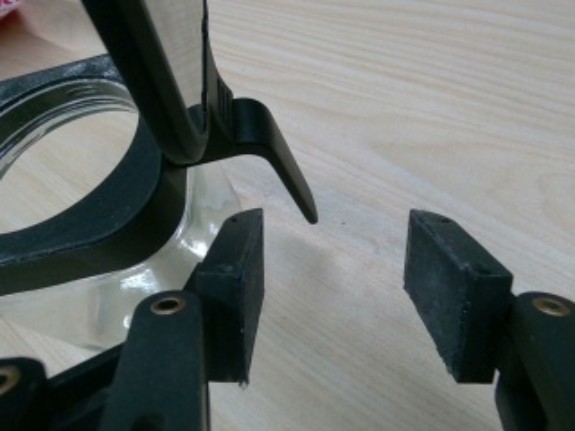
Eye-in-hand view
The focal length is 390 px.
checking depth order, the jar located at (58, 223) or point (234, 79) nearer the camera?
Answer:
jar located at (58, 223)
Please report the distance between the lens and point (381, 214). I need it in inches. Roughly is fine. Digits only.
Answer:
7
how far away is point (511, 372) from the jar located at (58, 223)
I need it in inches. Roughly is fine. Digits only.
Answer:
4
Distance of point (338, 290) from the lens? I need it in inches. Roughly is fine. Digits only.
Answer:
6
Tell me the distance between point (234, 79) and point (381, 214). I need it in inches. Roughly is fine. Digits only.
Answer:
5
How far does the camera sit from point (415, 203)? I need it in inches. Roughly is fine. Digits only.
Answer:
7
